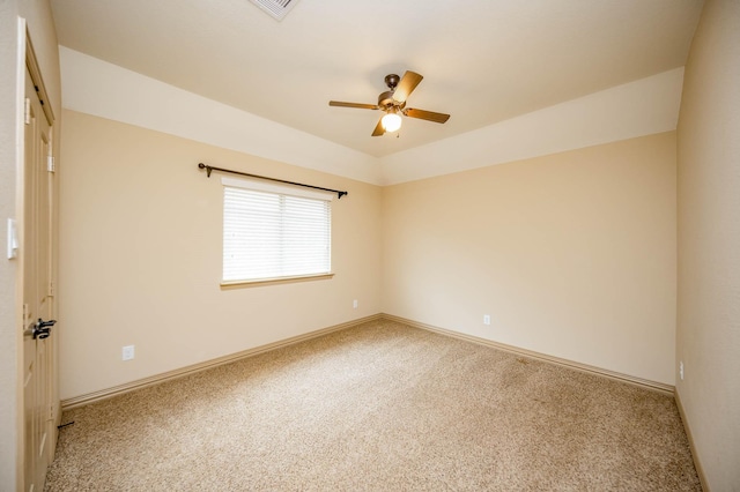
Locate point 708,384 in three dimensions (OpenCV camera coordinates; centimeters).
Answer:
(184, 75, 149)

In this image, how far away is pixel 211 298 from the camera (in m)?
2.87

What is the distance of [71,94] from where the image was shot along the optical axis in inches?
82.7

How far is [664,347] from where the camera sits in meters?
2.48

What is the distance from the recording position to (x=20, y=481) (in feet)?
3.13

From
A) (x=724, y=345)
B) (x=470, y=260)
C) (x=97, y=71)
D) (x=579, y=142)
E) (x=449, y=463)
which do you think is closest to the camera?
(x=724, y=345)

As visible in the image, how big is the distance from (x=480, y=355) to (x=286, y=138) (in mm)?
3496

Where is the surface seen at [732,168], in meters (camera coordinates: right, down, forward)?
(1.63, -0.35, 1.23)

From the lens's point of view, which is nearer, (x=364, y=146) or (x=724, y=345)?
(x=724, y=345)

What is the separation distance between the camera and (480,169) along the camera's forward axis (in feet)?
12.0

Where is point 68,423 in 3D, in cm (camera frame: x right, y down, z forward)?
(-213, 126, 194)

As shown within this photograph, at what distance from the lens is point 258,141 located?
3.14 metres

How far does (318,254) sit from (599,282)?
10.9ft

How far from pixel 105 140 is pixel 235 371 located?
2.37 meters

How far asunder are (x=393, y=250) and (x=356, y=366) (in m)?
2.18

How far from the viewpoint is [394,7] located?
1.62 meters

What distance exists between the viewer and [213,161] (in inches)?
113

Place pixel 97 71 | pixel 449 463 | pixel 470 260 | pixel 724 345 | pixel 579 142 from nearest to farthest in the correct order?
pixel 724 345 → pixel 449 463 → pixel 97 71 → pixel 579 142 → pixel 470 260

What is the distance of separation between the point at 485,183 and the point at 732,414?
2.88 metres

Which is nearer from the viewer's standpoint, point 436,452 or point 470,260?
point 436,452

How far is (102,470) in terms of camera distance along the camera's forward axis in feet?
5.18

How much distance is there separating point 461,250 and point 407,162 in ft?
5.05
